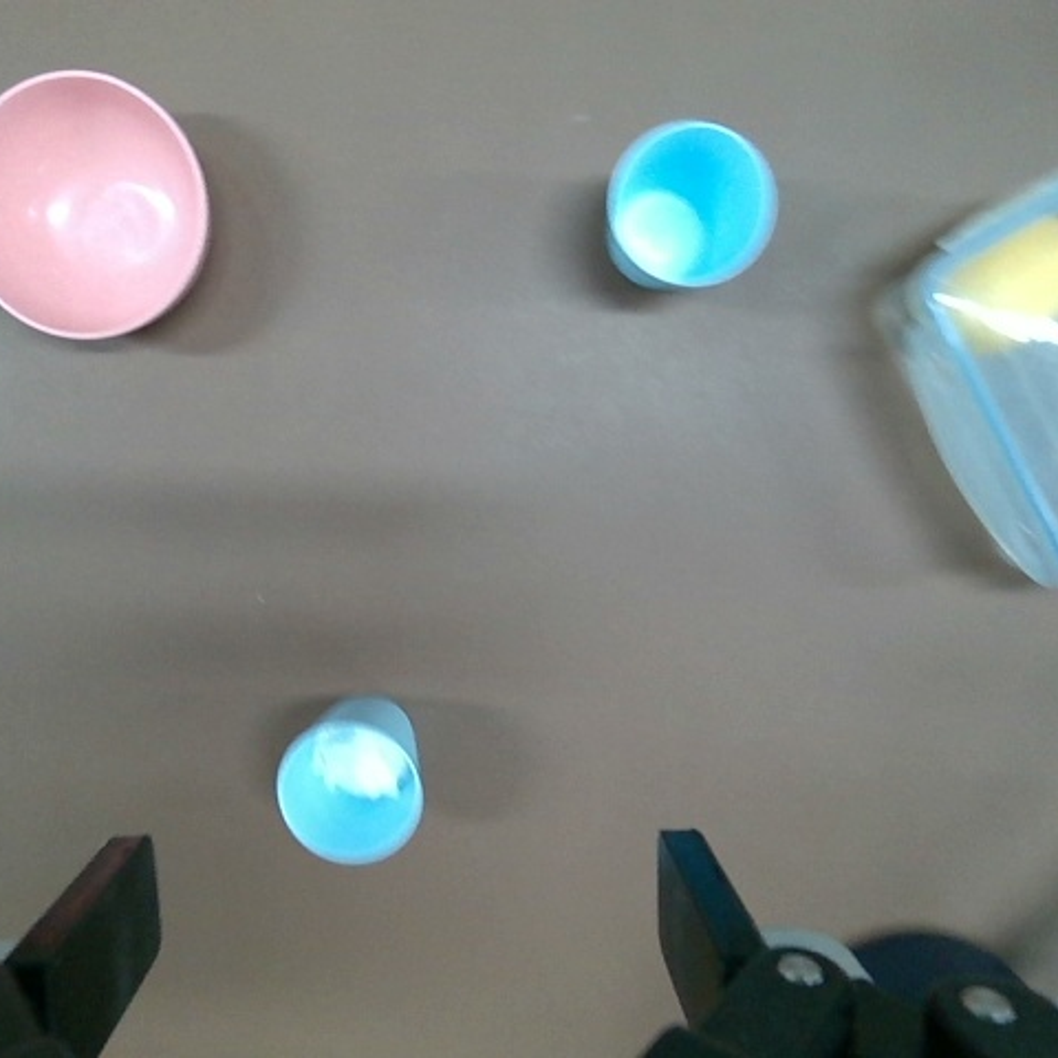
Prompt: is the paler cup @ x=351, y=783 over 0.06 metres wide
Return a boolean.
Response: true

Prompt: Now find how far the paler cup @ x=351, y=783 is from the brighter cup @ x=691, y=201. Use meters. Digits only.
Response: 0.386

